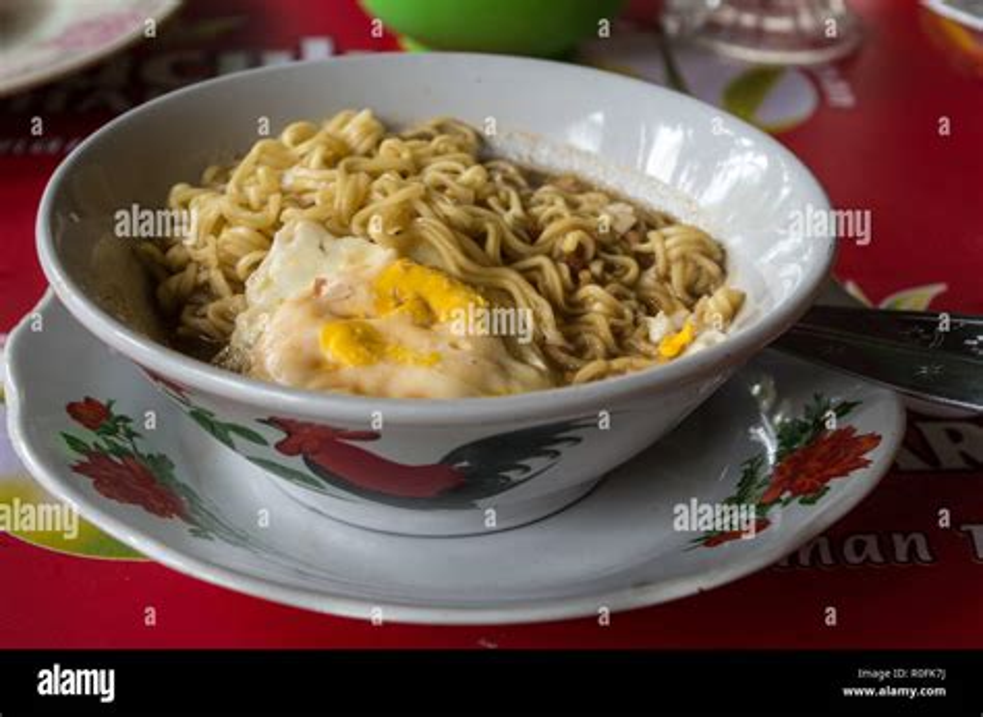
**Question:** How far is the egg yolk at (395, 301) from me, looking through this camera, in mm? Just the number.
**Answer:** 396

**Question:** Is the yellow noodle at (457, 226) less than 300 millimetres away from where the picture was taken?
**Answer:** no

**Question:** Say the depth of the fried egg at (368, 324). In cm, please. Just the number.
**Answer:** 38.8

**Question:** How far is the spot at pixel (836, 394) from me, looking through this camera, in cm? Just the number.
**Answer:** 41.2

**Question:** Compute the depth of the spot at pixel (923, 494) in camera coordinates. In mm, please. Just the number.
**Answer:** 418

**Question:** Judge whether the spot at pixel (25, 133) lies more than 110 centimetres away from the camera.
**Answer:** no

